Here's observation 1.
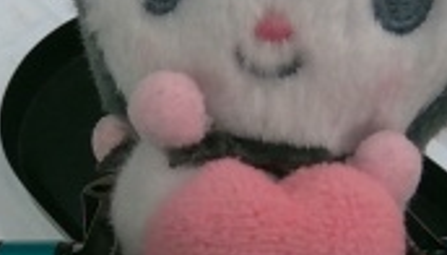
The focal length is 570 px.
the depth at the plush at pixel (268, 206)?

about 6.6 centimeters

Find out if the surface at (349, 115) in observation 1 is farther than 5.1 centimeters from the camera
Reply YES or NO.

YES

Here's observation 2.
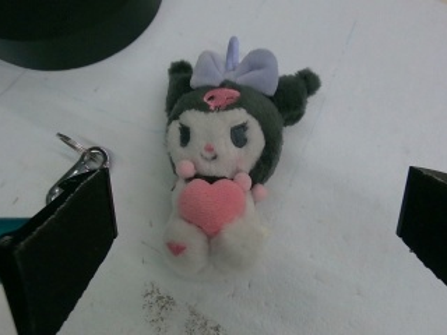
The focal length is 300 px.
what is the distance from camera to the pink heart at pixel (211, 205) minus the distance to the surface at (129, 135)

about -6.9 centimeters

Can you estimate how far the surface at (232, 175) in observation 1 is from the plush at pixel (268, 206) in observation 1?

about 0.6 centimeters

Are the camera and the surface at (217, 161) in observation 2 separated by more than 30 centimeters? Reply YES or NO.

NO

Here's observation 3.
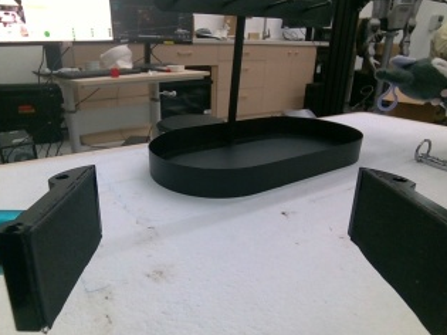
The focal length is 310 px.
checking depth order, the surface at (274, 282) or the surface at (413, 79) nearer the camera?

the surface at (274, 282)

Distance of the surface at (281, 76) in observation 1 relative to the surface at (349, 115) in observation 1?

about 1.0 centimeters

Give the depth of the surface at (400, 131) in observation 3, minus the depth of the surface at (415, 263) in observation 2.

43.8 centimeters

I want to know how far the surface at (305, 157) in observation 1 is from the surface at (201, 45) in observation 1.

about 2.0 centimeters

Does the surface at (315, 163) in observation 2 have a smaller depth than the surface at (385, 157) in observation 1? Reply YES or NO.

NO

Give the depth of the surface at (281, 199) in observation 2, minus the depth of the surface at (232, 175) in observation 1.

11.9 centimeters

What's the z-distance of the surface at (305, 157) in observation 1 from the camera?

about 7.4 centimeters

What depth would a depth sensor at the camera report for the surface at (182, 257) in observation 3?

about 21.7 centimeters

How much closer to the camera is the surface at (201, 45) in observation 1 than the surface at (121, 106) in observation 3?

177.4 centimeters

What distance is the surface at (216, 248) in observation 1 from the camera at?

about 6.4 centimeters

